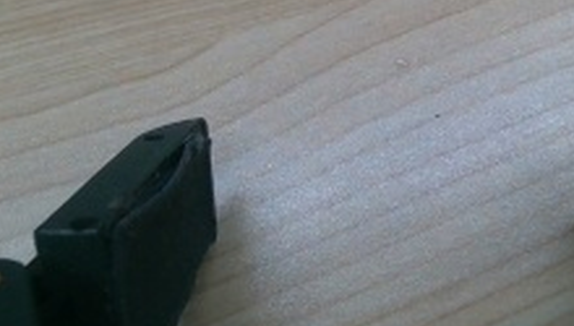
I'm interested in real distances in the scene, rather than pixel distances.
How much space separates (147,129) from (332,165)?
0.134 ft

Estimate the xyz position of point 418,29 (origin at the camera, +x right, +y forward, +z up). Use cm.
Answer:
(3.1, 12.9, 3.1)

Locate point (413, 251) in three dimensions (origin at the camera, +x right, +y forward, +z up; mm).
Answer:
(25, 111, -17)

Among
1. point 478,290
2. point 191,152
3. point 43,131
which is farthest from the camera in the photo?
point 43,131

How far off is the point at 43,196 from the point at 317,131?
0.188ft

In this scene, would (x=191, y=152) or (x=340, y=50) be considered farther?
(x=340, y=50)

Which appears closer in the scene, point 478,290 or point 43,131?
point 478,290

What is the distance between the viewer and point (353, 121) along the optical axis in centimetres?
12.2

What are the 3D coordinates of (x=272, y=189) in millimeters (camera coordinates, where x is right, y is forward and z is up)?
(-3, 119, -5)

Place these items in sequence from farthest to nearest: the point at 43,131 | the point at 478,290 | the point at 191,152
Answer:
the point at 43,131 > the point at 478,290 > the point at 191,152

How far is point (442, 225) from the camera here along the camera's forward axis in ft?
0.37

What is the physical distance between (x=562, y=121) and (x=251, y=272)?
7.3 cm

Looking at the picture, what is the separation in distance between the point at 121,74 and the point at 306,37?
0.139ft

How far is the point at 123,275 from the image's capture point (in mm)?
69

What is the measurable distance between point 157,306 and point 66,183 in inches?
2.23

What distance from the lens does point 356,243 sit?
0.370 ft

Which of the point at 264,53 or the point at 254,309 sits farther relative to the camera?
the point at 264,53

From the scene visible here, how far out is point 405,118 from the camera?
0.12 metres

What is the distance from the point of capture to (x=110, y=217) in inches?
2.68

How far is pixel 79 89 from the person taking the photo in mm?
132

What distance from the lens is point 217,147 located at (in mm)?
123

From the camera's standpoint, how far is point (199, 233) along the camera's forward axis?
0.09 m

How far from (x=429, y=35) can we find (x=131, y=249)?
0.286 feet
